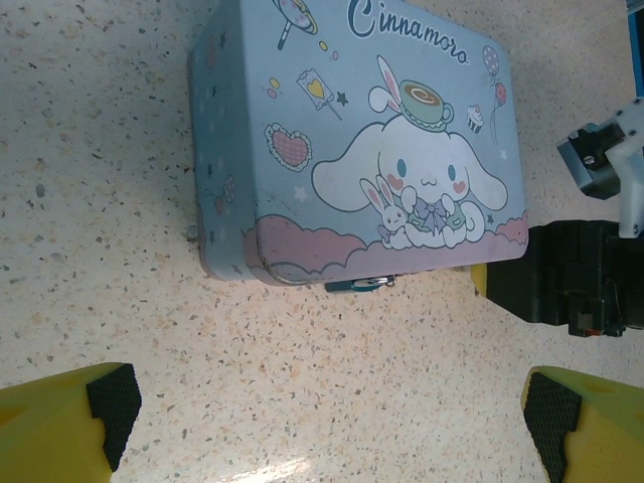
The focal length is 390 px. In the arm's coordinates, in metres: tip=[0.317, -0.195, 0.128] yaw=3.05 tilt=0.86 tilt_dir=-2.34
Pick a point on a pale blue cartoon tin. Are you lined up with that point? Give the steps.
Pale blue cartoon tin: pixel (362, 151)
Spot straight below the gripper: (186, 342)
Offset right in the picture: about 0.046 m
Offset up in the picture: about 0.082 m
Picture right, in the arm's axes = (cos(yaw), sin(yaw)) = (cos(3.05), sin(3.05)) = (-0.996, 0.091)
Picture up, in the arm's axes = (-sin(yaw), cos(yaw)) = (-0.091, -0.996)
Move = offset right * picture right + offset up * picture up = 0.046 * (-0.996, 0.091) + 0.082 * (-0.091, -0.996) = (-0.053, -0.077) m
New position = tip + move = (0.317, -0.195) + (-0.053, -0.077) = (0.264, -0.272) m
Length of the move = sqrt((-0.053)^2 + (-0.077)^2) = 0.093 m
Lined up (within 0.02 m)? 0.093 >= 0.02, so no
